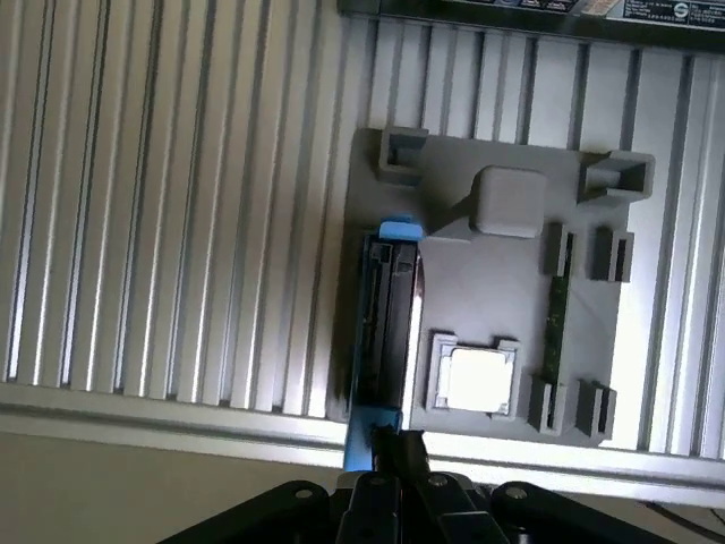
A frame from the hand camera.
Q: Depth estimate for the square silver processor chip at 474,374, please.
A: 311 millimetres.
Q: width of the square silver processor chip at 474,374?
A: 51 millimetres.
